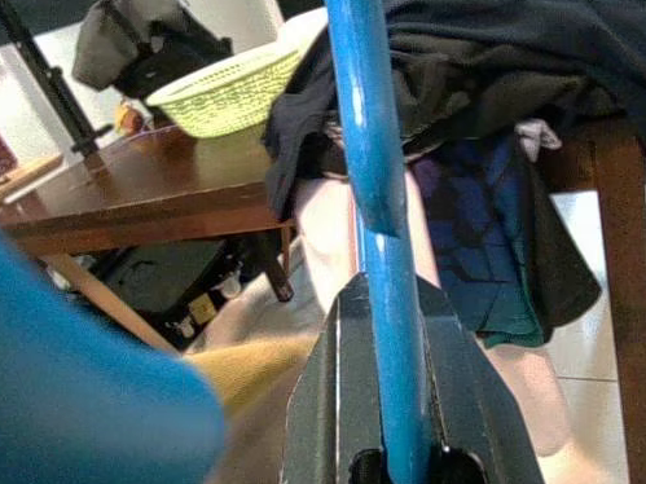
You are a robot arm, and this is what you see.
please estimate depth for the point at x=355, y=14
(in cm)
6.0
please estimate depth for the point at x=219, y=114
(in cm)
81.6
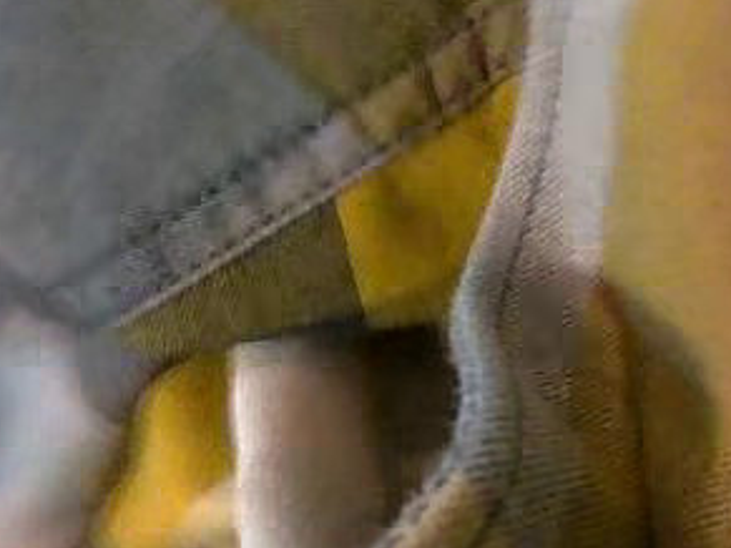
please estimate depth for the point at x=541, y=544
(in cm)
6.2
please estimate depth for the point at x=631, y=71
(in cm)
6.6
